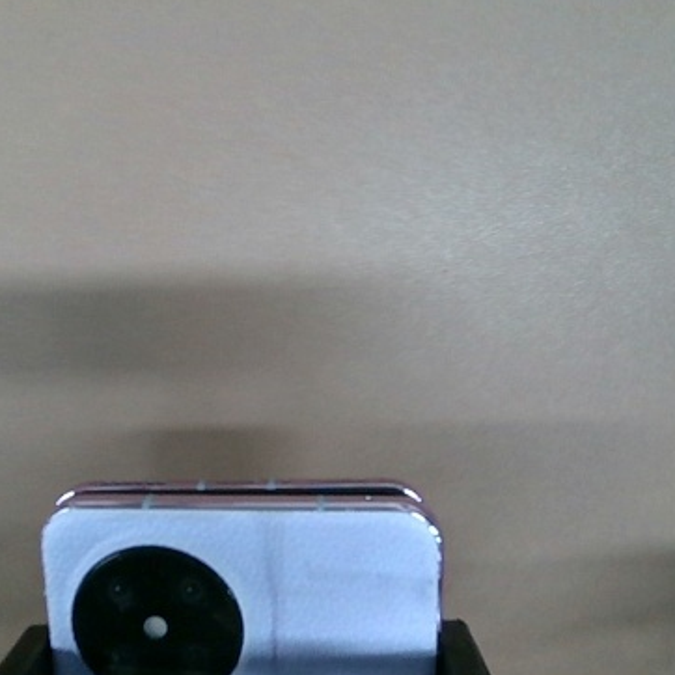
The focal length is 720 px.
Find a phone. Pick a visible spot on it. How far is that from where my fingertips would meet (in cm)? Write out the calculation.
Where the fingertips would meet: at (248, 644), depth ≈ 16.4 cm
Phone: at (247, 629), depth ≈ 13.0 cm
Forward = object depth - fingertip depth = 13.0 - 16.4 = -3.4 cm
Right of the fingertips ≈ 0.2 cm
Down from the fingertips ≈ -1.5 cm
Total distance = √(forward² + right² + down²) = √((-3.4)² + 0.2² + (-1.5)²) = 3.7 cm
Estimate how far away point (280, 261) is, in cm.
21.9
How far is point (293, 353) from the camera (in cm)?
22.3
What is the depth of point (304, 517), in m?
0.127
